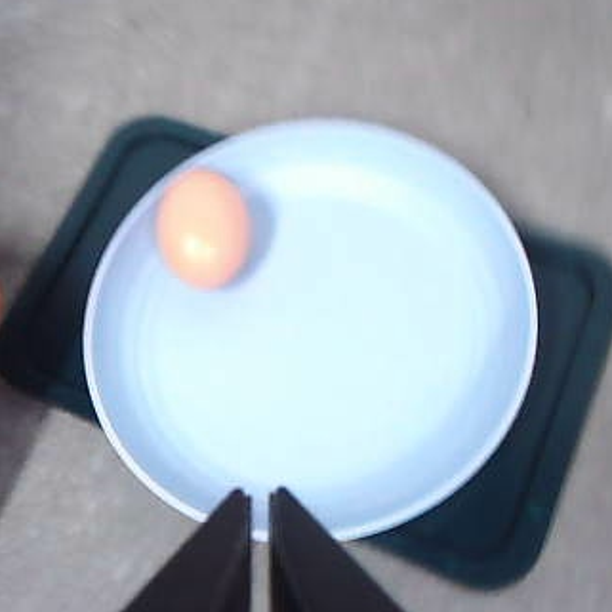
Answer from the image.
Judging by the image, how wide do you think the pinkish-brown egg is (cm)? 4.3 cm.
Let me know the depth of the black tray. Answer in cm. 36.9 cm.
How far is the blue plate @ (365, 357) located from the black tray @ (565, 405) (cm)? 8.7 cm.
